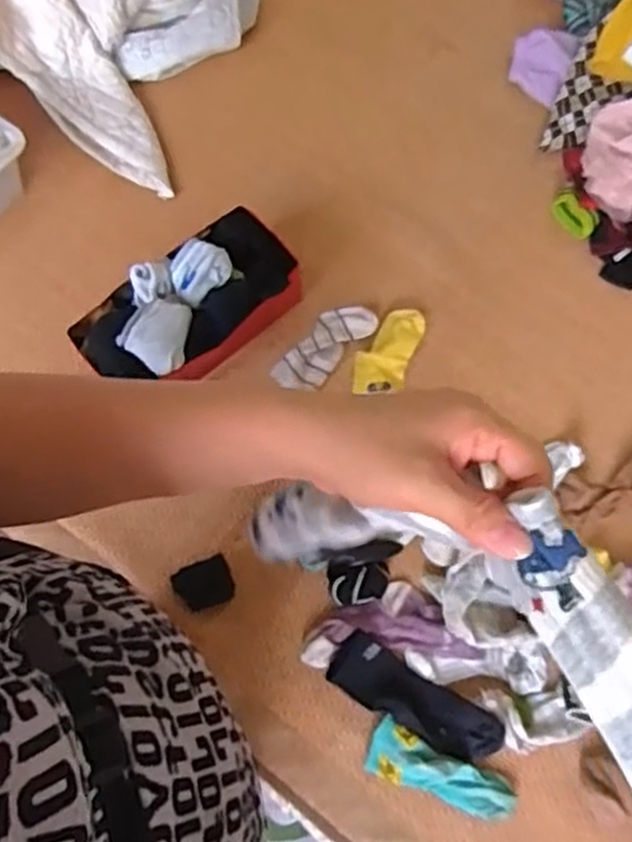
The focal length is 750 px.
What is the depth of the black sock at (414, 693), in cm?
83.0
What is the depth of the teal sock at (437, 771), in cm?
79.6
